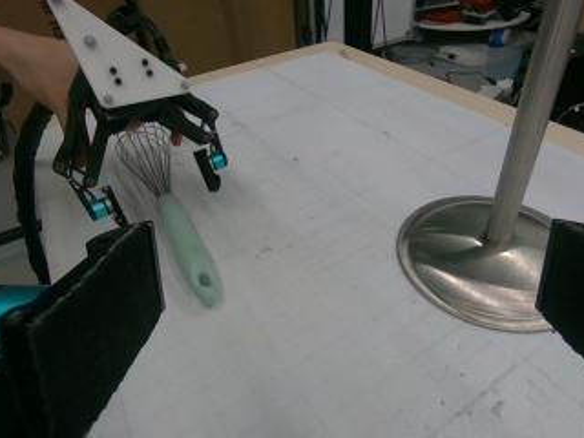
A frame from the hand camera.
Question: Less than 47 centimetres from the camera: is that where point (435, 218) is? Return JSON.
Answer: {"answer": true}

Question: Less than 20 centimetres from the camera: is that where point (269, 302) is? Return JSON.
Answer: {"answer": false}

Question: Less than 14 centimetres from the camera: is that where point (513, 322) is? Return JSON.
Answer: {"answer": false}

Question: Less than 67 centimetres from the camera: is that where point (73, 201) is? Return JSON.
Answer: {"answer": true}

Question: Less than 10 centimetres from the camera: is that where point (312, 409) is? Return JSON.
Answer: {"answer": false}

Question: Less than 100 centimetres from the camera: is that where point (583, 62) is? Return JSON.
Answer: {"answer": false}

